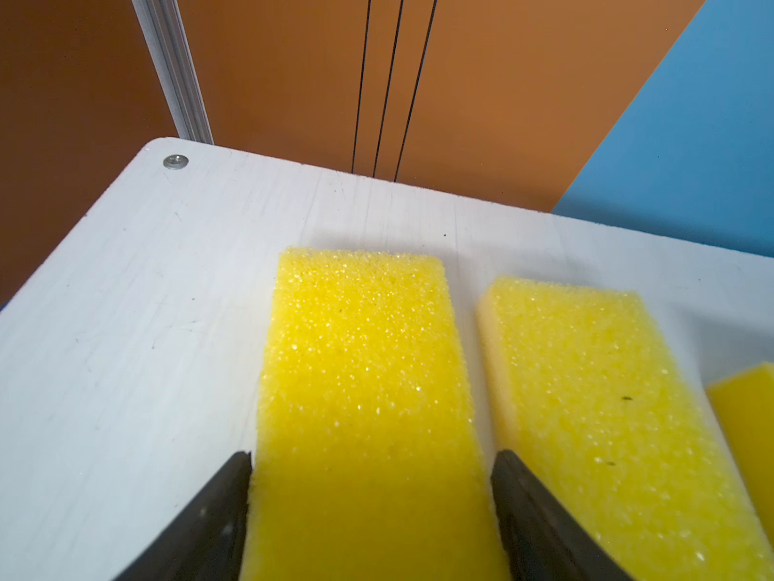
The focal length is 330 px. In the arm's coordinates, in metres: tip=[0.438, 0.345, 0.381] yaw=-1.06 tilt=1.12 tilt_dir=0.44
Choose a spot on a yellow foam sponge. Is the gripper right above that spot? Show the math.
Yellow foam sponge: at (371, 497)
Where the gripper would land: (381, 470)
Gap right in the image: about -0.004 m
Gap up in the image: about -0.007 m
Image right, in the arm's axes = (cos(yaw), sin(yaw)) = (cos(-1.06), sin(-1.06)) = (0.489, -0.872)
Image up, in the arm's axes = (-sin(yaw), cos(yaw)) = (0.872, 0.489)
Move = gap right * image right + gap up * image up = -0.004 * (0.489, -0.872) + (-0.007) * (0.872, 0.489) = (-0.008, 0.000) m
Goal = tip + move = (0.438, 0.345) + (-0.008, 0.000) = (0.430, 0.345) m
Distance to move = sqrt((-0.008)^2 + 0.000^2) = 0.008 m
Lined up (within 0.02 m)? 0.008 < 0.02, so yes
